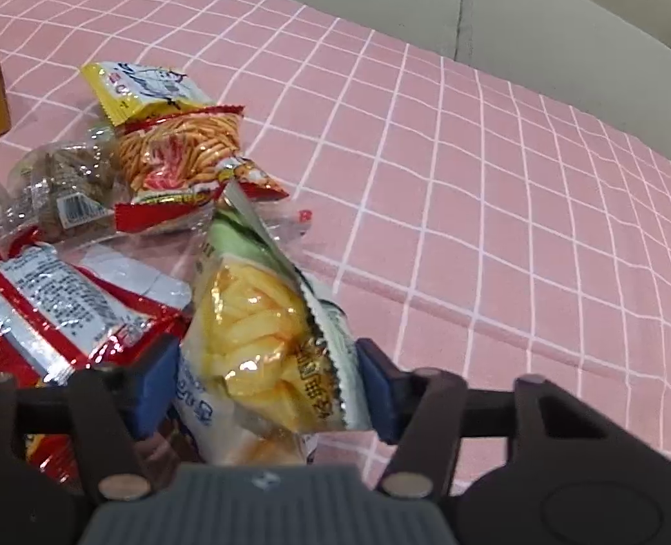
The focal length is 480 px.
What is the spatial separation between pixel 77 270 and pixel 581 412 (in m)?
0.18

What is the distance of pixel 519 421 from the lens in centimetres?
7.8

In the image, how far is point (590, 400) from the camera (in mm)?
243

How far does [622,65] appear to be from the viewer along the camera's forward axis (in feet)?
1.93

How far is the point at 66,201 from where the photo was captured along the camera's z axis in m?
0.21

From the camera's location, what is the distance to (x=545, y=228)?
31.6cm

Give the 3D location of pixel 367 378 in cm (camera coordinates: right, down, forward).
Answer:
(0.9, 2.7, 12.2)

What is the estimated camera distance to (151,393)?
97mm

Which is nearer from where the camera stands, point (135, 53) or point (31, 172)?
point (31, 172)

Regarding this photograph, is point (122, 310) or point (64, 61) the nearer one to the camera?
point (122, 310)

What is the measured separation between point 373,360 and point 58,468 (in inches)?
3.94

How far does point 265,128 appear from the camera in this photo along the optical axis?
305 mm

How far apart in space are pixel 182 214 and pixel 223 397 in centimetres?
11.8

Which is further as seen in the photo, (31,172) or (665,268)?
(665,268)

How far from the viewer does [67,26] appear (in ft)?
1.10

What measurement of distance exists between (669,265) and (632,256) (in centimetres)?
5.1

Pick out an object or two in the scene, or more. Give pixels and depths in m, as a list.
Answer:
- bench (500, 187): 0.329 m
- yellow chip bag (268, 342): 0.128 m

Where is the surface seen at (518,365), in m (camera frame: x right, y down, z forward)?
(0.100, 0.051, 0.246)
